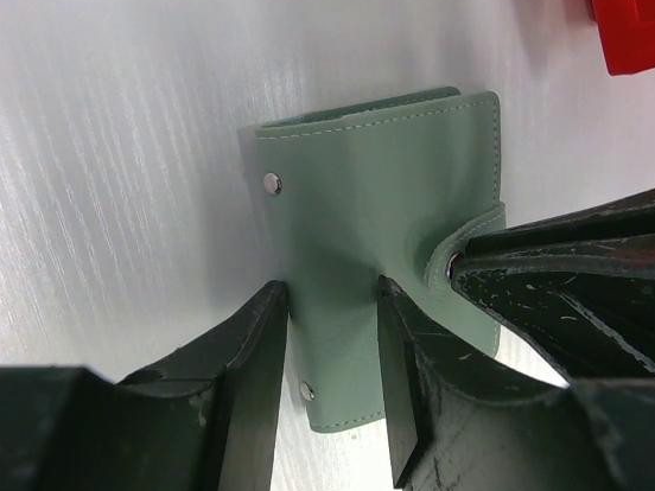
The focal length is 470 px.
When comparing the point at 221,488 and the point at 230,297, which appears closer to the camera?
the point at 221,488

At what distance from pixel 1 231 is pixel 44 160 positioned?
0.021 metres

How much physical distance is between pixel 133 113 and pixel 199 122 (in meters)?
0.018

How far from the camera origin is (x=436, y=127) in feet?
0.460

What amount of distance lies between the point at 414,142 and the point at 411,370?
7.9 centimetres

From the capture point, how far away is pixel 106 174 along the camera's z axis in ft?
0.407

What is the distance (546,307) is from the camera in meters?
0.127

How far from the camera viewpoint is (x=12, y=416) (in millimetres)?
33

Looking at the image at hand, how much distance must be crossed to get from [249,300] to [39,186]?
0.062 meters

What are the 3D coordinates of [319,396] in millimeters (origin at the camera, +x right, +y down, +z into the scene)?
(-3, 51, 157)

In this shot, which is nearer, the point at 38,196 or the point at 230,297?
the point at 38,196

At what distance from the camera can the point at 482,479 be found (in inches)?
2.05

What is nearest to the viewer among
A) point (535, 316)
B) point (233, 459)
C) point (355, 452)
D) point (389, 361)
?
point (233, 459)

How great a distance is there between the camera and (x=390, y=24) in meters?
0.143

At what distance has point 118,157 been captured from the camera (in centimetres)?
12.4

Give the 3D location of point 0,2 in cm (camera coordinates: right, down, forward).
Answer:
(-7.7, -5.7, 10.6)

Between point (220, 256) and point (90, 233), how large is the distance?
3.6 cm

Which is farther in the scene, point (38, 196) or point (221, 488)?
point (38, 196)

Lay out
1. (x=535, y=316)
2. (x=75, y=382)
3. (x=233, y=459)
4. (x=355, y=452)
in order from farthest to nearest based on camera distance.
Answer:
(x=355, y=452) > (x=535, y=316) > (x=233, y=459) > (x=75, y=382)

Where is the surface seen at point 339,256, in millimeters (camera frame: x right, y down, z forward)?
(4, 3, 141)

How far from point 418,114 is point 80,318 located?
0.114 metres

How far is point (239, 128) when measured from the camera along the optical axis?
13.4 cm

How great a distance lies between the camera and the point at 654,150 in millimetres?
204
